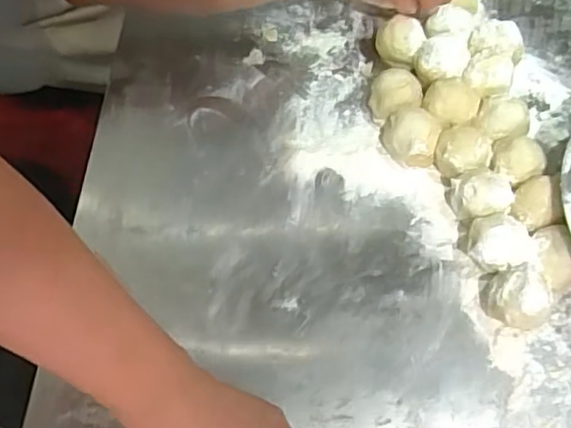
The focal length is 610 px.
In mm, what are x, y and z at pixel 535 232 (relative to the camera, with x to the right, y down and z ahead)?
(216, 16, 521)

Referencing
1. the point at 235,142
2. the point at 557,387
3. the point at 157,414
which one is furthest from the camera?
the point at 235,142

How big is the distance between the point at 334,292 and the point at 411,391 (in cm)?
10.4

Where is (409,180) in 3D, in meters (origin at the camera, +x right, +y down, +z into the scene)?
(0.121, -0.033, 0.592)

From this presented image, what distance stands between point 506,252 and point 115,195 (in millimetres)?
361

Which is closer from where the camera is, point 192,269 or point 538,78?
point 192,269

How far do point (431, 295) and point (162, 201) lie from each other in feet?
0.88

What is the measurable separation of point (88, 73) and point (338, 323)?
61.3cm

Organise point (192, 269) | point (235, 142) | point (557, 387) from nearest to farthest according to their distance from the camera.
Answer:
point (557, 387)
point (192, 269)
point (235, 142)

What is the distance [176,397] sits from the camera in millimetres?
382

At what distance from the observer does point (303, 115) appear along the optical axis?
635 millimetres

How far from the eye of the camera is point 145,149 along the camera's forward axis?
2.050ft

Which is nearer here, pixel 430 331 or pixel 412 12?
pixel 430 331

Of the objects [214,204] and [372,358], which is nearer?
[372,358]

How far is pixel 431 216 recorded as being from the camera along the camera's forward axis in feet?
1.89

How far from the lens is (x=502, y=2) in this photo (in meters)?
0.70

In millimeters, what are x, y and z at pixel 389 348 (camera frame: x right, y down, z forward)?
(88, 114, 524)

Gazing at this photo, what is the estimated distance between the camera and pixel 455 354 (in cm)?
51.9

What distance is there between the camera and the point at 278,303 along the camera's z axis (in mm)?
545

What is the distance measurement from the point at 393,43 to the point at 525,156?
0.598 ft

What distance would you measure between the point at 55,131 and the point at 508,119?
789 millimetres

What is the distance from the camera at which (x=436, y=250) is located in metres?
0.56

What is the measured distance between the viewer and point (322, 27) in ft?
2.26
